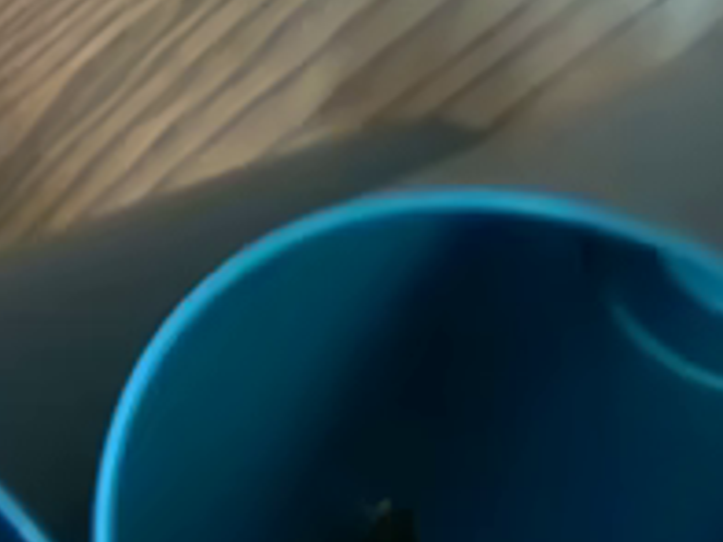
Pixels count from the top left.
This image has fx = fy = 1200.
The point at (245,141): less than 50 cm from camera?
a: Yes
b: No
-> a
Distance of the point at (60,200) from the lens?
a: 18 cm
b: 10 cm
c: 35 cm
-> c
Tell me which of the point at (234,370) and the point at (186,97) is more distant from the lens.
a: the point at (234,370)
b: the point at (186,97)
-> b
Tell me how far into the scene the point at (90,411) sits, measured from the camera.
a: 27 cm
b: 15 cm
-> b
